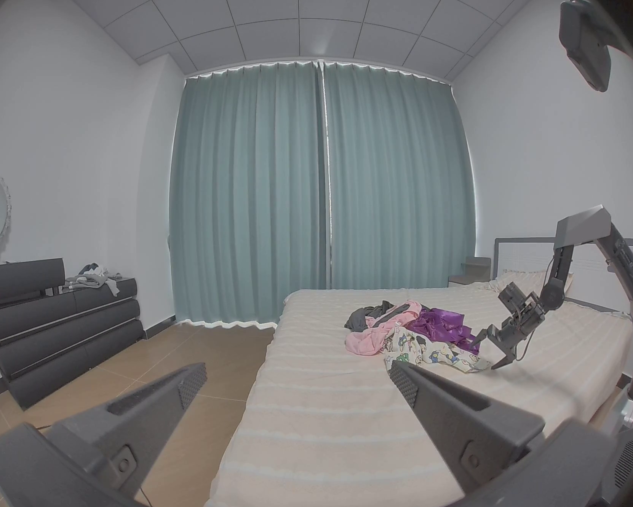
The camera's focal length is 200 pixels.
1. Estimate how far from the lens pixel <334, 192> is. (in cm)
roughly 178.8cm
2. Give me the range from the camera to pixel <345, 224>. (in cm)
roughly 180.5cm
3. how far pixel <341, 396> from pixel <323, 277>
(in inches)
roughly 55.6in
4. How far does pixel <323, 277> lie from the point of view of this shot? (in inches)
roughly 70.3in
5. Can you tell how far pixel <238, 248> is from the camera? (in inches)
roughly 69.4in
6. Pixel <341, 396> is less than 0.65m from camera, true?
yes
